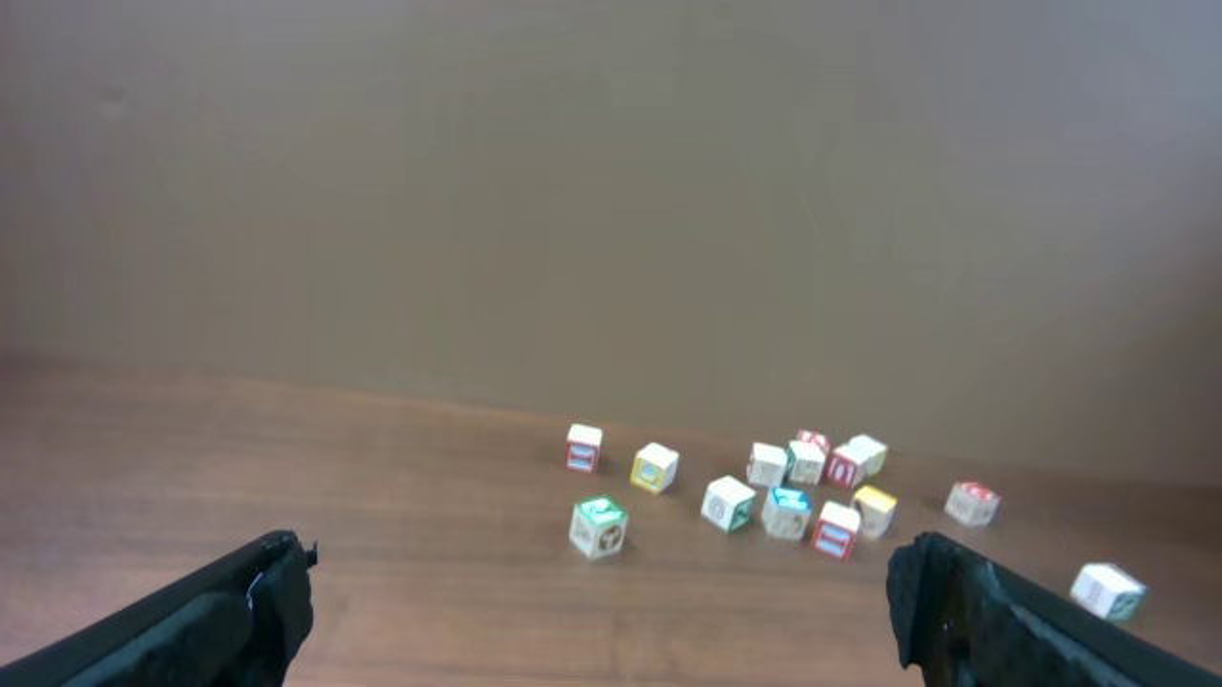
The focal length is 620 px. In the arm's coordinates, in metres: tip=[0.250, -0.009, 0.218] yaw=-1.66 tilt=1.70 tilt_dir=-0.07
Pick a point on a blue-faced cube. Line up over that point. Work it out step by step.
Blue-faced cube: pixel (600, 518)
Going straight down, the gripper lands: below the picture
Gap right in the picture ≈ 0.030 m
Gap up in the picture ≈ 0.306 m
Picture right, in the arm's axes = (cos(yaw), sin(yaw)) = (cos(-1.66), sin(-1.66)) = (-0.089, -0.996)
Picture up, in the arm's axes = (-sin(yaw), cos(yaw)) = (0.996, -0.089)
Move = gap right * picture right + gap up * picture up = 0.030 * (-0.089, -0.996) + 0.306 * (0.996, -0.089) = (0.302, -0.057) m
Target = tip + move = (0.250, -0.009) + (0.302, -0.057) = (0.552, -0.066) m
Length of the move = sqrt(0.302^2 + (-0.057)^2) = 0.307 m
Already lined up (within 0.02 m)? 0.307 >= 0.02, so no
